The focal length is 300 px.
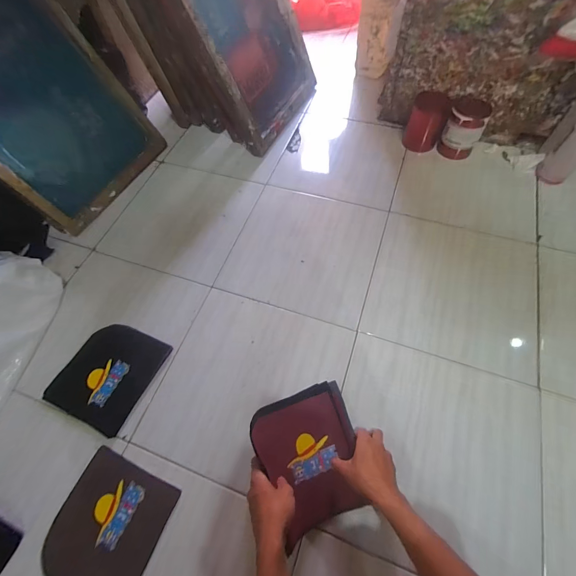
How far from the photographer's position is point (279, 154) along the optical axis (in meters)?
1.076

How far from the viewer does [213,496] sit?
59.1 cm

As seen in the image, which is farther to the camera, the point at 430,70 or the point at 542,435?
the point at 430,70

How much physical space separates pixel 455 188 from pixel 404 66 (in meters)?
0.408

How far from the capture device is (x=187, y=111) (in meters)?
1.128

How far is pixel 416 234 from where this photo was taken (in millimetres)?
867

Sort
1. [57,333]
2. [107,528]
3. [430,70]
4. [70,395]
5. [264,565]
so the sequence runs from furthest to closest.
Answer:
1. [430,70]
2. [57,333]
3. [70,395]
4. [107,528]
5. [264,565]

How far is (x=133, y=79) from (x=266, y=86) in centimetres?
53.9

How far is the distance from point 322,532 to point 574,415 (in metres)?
0.562

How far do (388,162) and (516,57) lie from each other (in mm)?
396

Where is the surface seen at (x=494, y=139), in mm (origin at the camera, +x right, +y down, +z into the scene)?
(694, -498, 1018)

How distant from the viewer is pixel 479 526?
56.1cm

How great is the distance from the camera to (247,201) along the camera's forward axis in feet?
3.155

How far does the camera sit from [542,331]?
719 millimetres

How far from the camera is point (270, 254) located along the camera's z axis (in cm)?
85.7

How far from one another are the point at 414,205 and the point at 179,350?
788mm

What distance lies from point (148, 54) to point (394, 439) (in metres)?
1.318

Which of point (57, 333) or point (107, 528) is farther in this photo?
point (57, 333)

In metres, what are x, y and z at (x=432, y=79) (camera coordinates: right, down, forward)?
(0.445, -0.644, 0.938)

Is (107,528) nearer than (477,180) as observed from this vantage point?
Yes

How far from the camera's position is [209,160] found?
1.065m

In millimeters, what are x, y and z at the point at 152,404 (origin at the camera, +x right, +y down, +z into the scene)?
(-307, 263, 689)

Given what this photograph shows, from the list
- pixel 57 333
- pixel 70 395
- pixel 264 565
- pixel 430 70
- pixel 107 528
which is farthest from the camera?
pixel 430 70
